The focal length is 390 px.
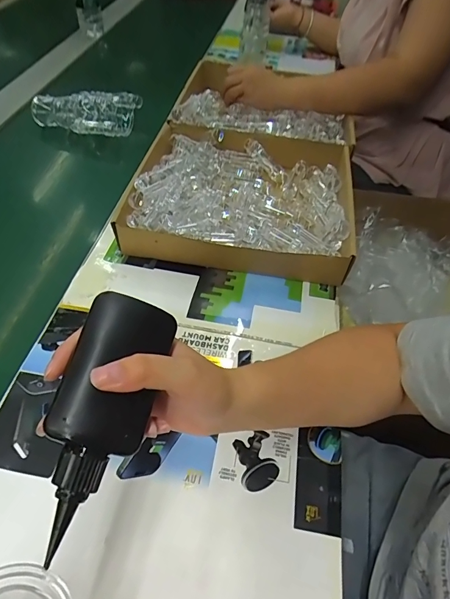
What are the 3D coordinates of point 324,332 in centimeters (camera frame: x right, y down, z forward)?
(11.6, 3.8, 44.9)

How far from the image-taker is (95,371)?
0.705ft

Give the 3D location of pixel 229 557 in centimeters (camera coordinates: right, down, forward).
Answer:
(0.4, 21.1, 31.4)

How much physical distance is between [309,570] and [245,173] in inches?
20.70

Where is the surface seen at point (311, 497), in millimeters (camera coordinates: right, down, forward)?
(77, 176, 343)

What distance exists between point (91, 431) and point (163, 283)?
0.963ft

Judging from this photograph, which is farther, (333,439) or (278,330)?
(278,330)

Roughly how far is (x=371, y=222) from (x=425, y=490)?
523mm

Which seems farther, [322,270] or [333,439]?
[322,270]

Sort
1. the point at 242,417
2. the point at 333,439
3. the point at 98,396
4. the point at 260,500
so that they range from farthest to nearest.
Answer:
the point at 333,439, the point at 260,500, the point at 242,417, the point at 98,396

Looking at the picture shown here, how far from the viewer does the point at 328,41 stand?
1186mm

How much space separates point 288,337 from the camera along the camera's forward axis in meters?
0.45

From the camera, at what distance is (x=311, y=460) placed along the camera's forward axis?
1.196 ft

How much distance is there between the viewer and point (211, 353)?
0.44m

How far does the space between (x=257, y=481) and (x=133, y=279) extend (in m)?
0.28

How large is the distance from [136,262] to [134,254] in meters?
0.01

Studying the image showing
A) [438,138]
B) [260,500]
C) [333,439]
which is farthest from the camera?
[438,138]

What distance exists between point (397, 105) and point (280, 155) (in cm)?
24.8

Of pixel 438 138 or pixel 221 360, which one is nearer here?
pixel 221 360

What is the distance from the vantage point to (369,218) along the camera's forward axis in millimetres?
789

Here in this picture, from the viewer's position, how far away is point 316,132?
0.69 metres

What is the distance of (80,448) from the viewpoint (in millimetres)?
209

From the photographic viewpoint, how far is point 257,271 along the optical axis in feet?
1.67
